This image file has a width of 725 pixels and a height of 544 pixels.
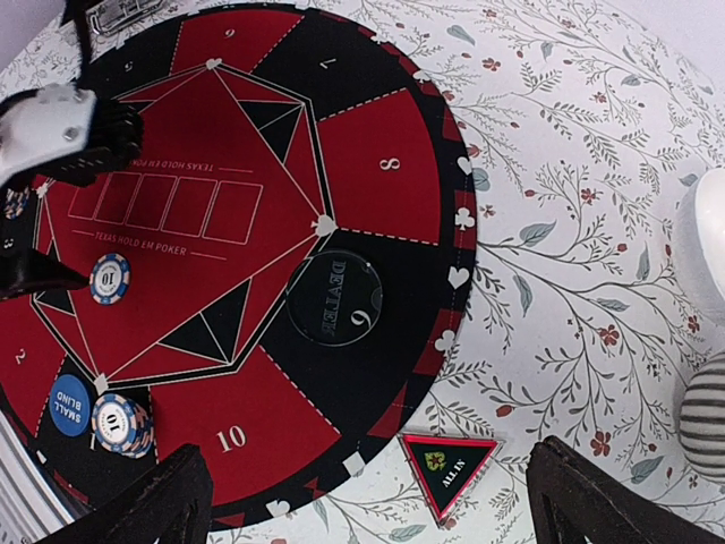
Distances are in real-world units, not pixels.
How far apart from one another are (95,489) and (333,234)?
0.866 ft

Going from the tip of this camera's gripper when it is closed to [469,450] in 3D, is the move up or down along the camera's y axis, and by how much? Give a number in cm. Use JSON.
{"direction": "down", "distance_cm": 5.7}

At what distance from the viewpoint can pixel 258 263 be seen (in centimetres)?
24.9

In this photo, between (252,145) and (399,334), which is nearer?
(399,334)

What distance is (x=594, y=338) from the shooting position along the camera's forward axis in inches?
9.03

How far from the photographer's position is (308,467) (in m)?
0.214

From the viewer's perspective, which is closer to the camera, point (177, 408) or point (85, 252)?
point (177, 408)

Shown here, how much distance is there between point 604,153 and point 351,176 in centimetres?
21.0

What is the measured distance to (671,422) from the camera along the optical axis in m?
0.209

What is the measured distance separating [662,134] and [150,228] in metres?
0.454

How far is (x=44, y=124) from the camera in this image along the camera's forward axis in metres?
0.131

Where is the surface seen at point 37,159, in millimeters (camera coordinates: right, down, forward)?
(-152, -51, 130)

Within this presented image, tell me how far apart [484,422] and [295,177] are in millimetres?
207

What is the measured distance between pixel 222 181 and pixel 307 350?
138mm

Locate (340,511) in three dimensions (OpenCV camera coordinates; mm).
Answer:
(-15, 150, 207)

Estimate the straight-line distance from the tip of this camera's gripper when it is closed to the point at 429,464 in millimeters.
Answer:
140

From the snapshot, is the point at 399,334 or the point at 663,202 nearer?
the point at 399,334

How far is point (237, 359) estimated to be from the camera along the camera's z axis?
0.764 ft

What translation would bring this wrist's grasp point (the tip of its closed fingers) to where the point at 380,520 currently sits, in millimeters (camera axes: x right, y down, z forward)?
(9, 103, 111)

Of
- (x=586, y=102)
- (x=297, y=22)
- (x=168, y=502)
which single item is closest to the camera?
(x=168, y=502)

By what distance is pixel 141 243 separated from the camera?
0.845ft

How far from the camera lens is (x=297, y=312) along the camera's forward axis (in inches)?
9.24

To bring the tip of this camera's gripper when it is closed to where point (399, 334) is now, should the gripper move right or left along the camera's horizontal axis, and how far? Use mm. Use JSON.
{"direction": "right", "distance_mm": 20}

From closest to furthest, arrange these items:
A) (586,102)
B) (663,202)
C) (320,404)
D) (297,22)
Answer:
1. (320,404)
2. (663,202)
3. (586,102)
4. (297,22)

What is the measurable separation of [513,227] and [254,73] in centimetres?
24.8

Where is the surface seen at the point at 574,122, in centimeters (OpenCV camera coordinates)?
(17.8, -12.4, 27.6)

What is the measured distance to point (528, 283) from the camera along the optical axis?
241 mm
